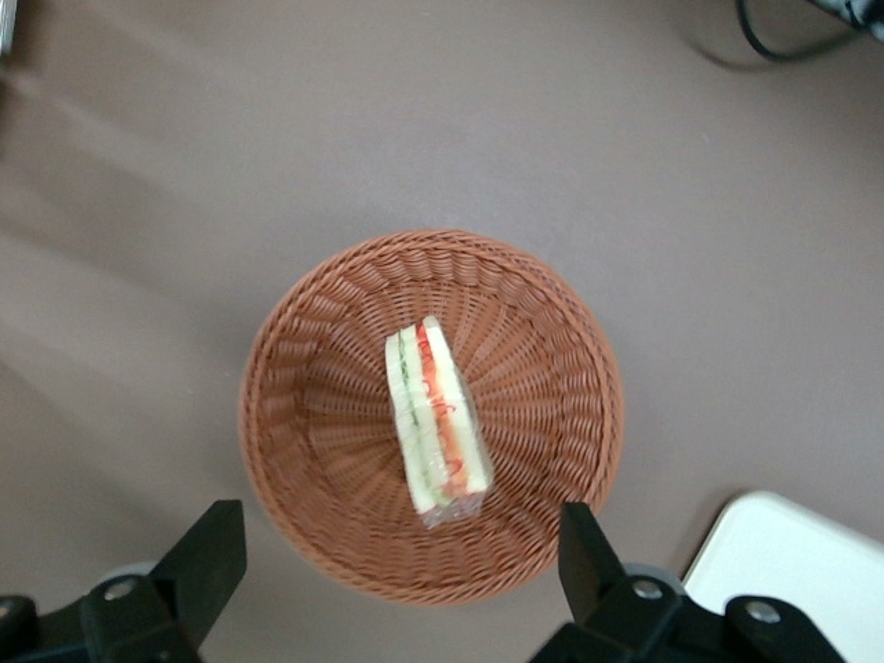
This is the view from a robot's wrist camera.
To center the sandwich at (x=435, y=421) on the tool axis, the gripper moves 0.6 cm to the right and 3.7 cm down.
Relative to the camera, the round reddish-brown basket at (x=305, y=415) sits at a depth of 45.1 cm.
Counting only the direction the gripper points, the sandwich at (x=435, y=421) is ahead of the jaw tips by 19.6 cm.
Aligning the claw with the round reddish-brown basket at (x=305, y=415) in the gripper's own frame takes 10.4 cm to the left and 5.9 cm down.
